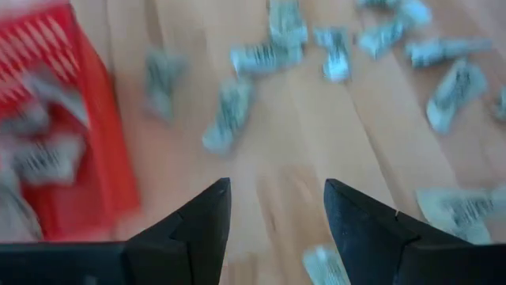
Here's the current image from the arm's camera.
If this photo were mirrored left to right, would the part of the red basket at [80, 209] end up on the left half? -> No.
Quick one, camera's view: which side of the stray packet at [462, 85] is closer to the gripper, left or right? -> Left.
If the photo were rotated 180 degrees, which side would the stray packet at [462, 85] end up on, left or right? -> Left.
